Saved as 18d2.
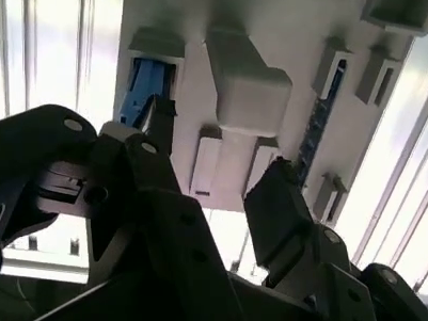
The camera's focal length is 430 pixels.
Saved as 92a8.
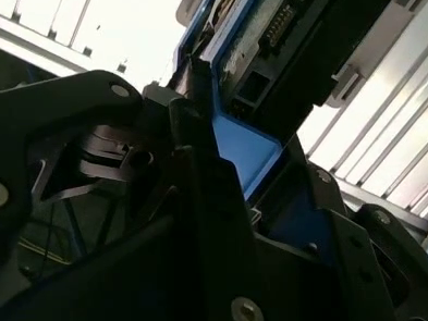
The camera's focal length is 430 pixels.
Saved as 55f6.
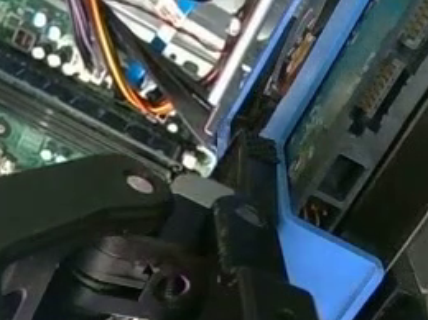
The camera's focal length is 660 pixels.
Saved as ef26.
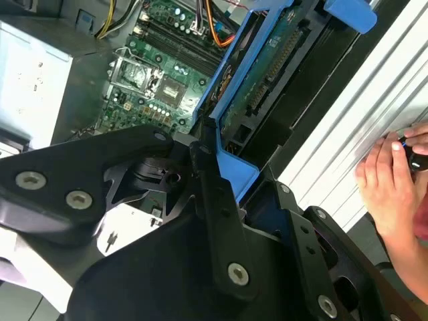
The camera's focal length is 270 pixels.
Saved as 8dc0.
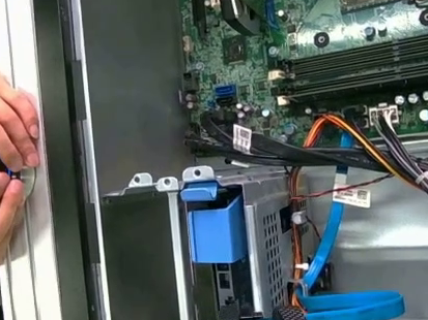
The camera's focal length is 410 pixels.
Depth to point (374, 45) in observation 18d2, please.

It's 324 mm away.

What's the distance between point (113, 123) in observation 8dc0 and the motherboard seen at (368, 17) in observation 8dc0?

Somewhere around 201 mm.

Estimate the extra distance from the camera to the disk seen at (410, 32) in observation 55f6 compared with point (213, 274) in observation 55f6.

The disk seen at (410, 32) in observation 55f6 is farther by 20 mm.

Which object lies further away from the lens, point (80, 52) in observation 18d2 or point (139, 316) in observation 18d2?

That would be point (80, 52) in observation 18d2.

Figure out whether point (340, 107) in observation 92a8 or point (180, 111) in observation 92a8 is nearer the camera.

I'd say point (180, 111) in observation 92a8.

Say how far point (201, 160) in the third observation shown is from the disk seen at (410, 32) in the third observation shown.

That's roughly 262 mm.

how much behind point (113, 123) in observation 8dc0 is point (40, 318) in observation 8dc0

By about 236 mm.

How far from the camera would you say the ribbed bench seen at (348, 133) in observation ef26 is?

The depth is 467 mm.

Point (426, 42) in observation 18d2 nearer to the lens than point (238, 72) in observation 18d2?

no

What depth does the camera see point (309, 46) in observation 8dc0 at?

Maybe 319 mm.

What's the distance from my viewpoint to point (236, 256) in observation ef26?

Roughly 67 mm from the viewpoint.

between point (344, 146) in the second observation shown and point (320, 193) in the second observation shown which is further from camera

I'd go with point (344, 146) in the second observation shown.

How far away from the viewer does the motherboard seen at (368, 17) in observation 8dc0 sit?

Maybe 300 mm.

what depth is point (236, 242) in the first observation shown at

Roughly 414 mm from the viewpoint.

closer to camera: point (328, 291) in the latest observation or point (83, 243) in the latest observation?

Point (83, 243) in the latest observation is closest.

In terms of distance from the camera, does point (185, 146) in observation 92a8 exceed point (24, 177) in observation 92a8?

yes

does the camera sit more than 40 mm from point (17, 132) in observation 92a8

yes

